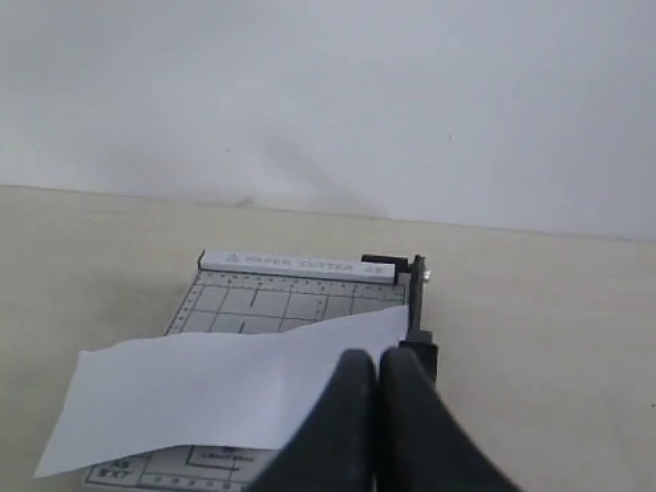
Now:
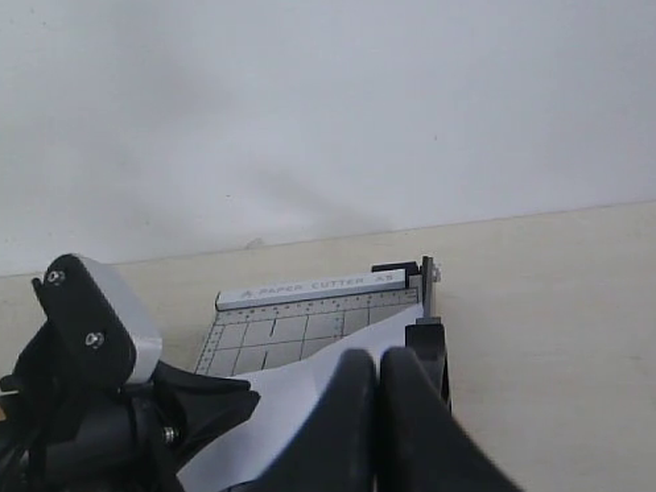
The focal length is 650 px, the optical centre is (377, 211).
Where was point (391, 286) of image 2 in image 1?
[379, 280]
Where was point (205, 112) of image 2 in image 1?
[221, 62]
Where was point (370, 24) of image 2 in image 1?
[410, 8]
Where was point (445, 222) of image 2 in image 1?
[441, 220]
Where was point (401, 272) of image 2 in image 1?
[392, 267]
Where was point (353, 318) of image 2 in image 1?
[335, 305]
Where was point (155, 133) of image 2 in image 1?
[165, 73]
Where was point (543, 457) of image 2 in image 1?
hidden
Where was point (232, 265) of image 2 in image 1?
[219, 222]
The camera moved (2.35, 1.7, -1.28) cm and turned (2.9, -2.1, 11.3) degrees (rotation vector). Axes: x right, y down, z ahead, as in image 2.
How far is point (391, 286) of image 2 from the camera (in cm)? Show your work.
Match in image 1: (379, 280)
Lens distortion: small
Without the rotation = (379, 280) rotated by (-2.9, 2.1, -11.3) degrees = (420, 309)
Shift in x = 420 - 391 = 29 px
Pixels from centre = 420 - 377 = 43 px
Depth = (focal length * move right - pixels from centre * move ahead) / shift = (650 * 2.35 - 43 * (-1.28)) / 29 = (1527.5 - (-55.04)) / 29 = 1582.54 / 29 = 54.6 cm
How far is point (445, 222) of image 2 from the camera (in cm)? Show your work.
Match in image 1: (441, 220)
Lens distortion: small
Without the rotation = (441, 220) rotated by (-2.9, 2.1, -11.3) degrees = (469, 238)
Shift in x = 469 - 445 = 24 px
Pixels from centre = 469 - 377 = 92 px
Depth = (focal length * move right - pixels from centre * move ahead) / shift = (650 * 2.35 - 92 * (-1.28)) / 24 = (1527.5 - (-117.76)) / 24 = 1645.26 / 24 = 68.6 cm
